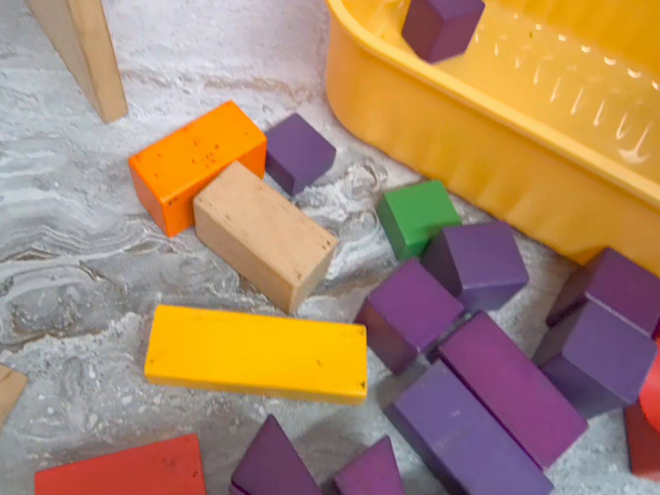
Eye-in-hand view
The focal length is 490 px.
Actual length of the yellow block located at 287,358, please. Measure in cm. Digits only.
9.0
Quick check: the yellow block located at 287,358 wider than 1.4cm?
Yep
open gripper how much for the brick located at 408,312 (cm)? Digits only.
3.8
How much distance separates the camera from the brick located at 408,312 (cm)? Digits only.
19.8
